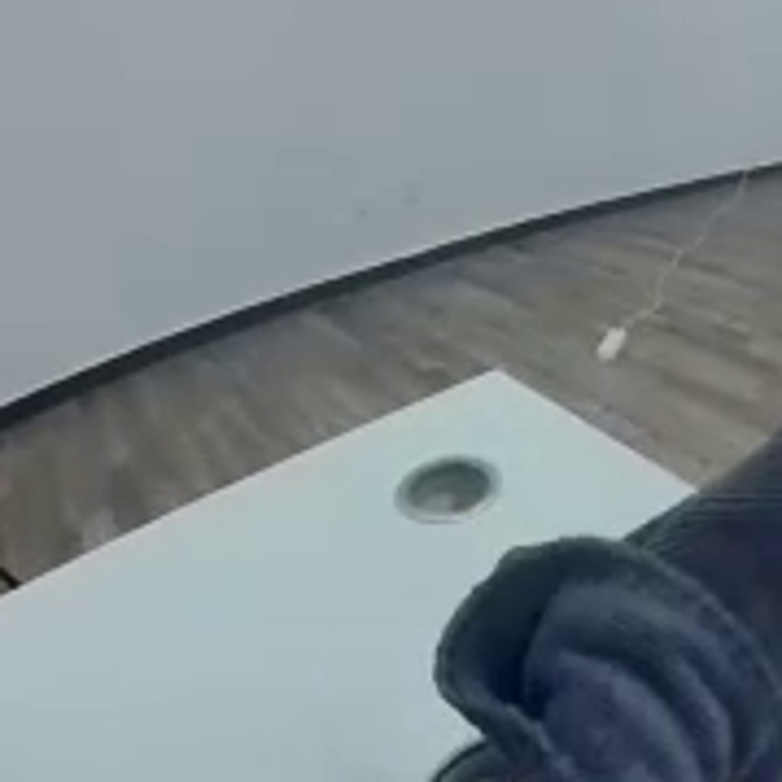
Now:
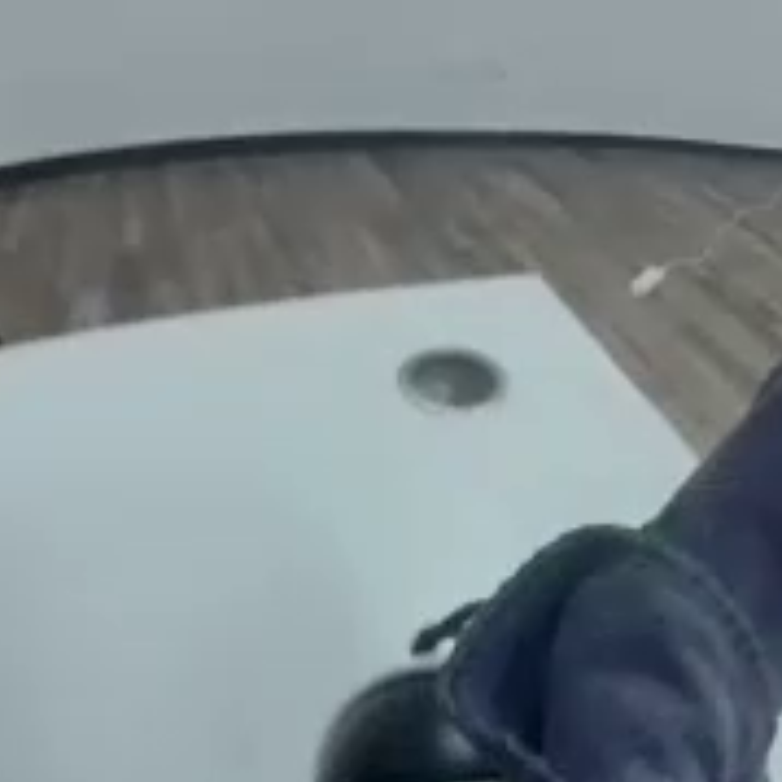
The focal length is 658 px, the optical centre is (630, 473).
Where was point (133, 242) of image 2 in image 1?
[121, 455]
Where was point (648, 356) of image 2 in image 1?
[632, 413]
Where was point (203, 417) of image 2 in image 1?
[226, 592]
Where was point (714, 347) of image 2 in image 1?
[693, 385]
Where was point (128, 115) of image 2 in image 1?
[80, 339]
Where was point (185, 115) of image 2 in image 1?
[133, 324]
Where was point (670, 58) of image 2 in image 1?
[565, 131]
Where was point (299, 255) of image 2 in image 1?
[278, 422]
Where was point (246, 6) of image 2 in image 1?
[159, 206]
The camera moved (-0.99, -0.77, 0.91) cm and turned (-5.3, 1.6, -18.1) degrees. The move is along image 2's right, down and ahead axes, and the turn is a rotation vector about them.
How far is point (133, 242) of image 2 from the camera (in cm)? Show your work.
In image 1: (121, 455)
Lens distortion: too large to triangulate
Estimated depth: about 162.6 cm
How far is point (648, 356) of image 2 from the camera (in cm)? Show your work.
In image 1: (632, 413)
Lens distortion: small
Without the rotation = (632, 413) rotated by (5.3, -1.6, 18.1) degrees = (642, 353)
Disparity in x = 642 - 648 = -6 px, too small to triangulate
Estimated depth: about 182.2 cm
